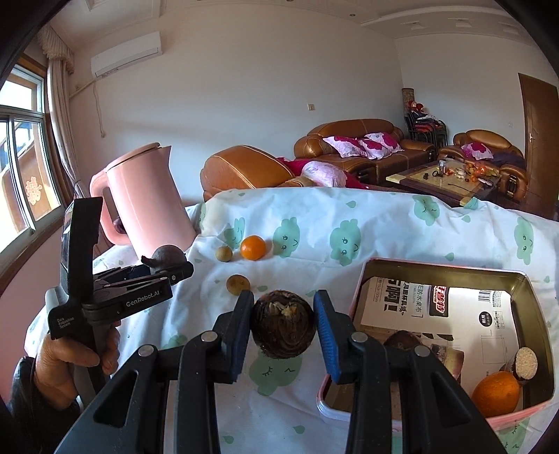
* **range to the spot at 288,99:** 2.29 metres
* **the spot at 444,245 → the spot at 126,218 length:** 0.51 metres
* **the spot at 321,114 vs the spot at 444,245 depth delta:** 2.35 metres
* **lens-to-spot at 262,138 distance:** 2.35 metres
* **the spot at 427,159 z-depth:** 2.51 metres
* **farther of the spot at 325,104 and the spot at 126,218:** the spot at 325,104
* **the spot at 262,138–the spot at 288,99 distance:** 0.64 metres
